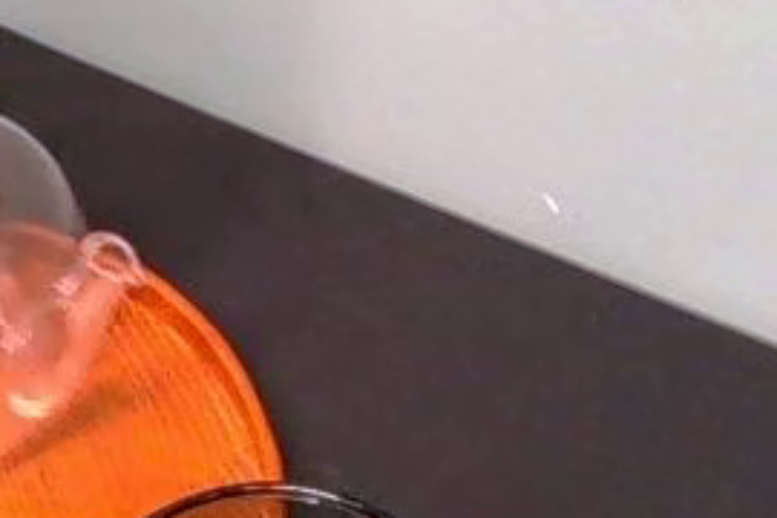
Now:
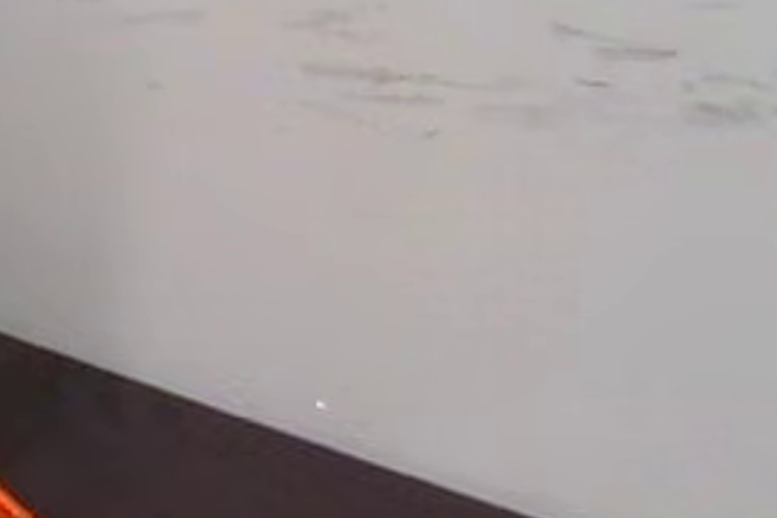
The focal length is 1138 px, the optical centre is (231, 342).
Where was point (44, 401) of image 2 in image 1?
[228, 186]
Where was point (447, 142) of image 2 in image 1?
out of view
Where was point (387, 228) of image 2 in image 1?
out of view
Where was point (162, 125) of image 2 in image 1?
out of view
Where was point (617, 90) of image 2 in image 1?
out of view
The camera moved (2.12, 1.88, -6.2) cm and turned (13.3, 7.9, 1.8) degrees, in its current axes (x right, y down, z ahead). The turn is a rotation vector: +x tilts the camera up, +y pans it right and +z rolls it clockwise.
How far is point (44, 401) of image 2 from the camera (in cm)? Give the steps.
Match in image 1: (228, 186)
Lens distortion: small
Corrected for the turn = (228, 186) rotated by (-13.3, -7.9, -1.8) degrees = (69, 454)
Disparity in y = 454 - 401 = 53 px
Pixels from centre = 454 - 342 = 112 px
Depth = (focal length * move down - pixels from centre * move ahead) / disparity = (1138 * 1.88 - 112 * (-6.2)) / 53 = (2139.44 - (-694.4)) / 53 = 2833.84 / 53 = 53.5 cm
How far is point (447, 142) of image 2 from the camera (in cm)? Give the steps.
Match in image 1: out of view, so can't triangulate
Estimated depth ≈ 41.5 cm
